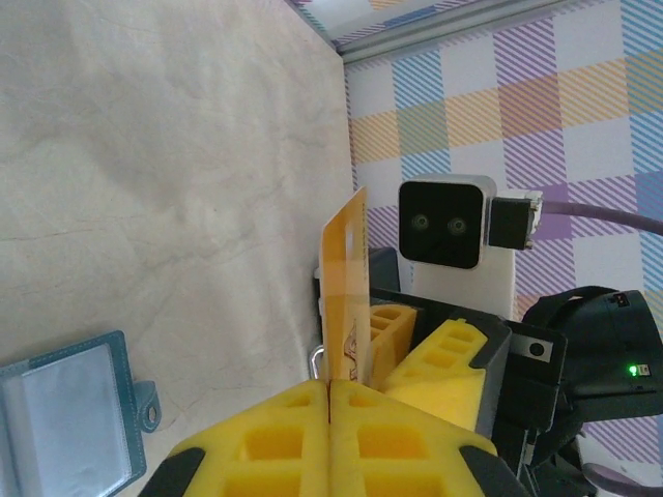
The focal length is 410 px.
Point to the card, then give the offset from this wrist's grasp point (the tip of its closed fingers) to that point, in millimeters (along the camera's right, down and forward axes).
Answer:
(345, 280), offset (4, -28, 7)

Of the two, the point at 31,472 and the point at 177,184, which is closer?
the point at 31,472

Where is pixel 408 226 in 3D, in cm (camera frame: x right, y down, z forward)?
(4.1, -1.2, 20.3)

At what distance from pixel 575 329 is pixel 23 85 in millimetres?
352

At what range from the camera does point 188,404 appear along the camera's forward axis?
337 millimetres

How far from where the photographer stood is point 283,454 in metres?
0.071

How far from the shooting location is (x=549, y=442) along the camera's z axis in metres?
0.245

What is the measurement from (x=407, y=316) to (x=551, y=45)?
669 millimetres

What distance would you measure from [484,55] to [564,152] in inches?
8.33

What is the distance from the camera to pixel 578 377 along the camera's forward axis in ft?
0.737

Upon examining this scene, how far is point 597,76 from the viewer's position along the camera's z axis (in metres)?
0.615

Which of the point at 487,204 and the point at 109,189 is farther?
the point at 109,189

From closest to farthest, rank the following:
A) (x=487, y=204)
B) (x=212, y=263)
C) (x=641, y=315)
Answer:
1. (x=487, y=204)
2. (x=641, y=315)
3. (x=212, y=263)

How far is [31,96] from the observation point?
24.4 cm

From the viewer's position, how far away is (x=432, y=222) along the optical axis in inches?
7.72

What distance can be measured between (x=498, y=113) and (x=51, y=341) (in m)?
0.690

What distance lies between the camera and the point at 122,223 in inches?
11.59

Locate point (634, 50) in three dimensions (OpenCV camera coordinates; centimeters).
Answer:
(45.5, -29.4, 59.4)
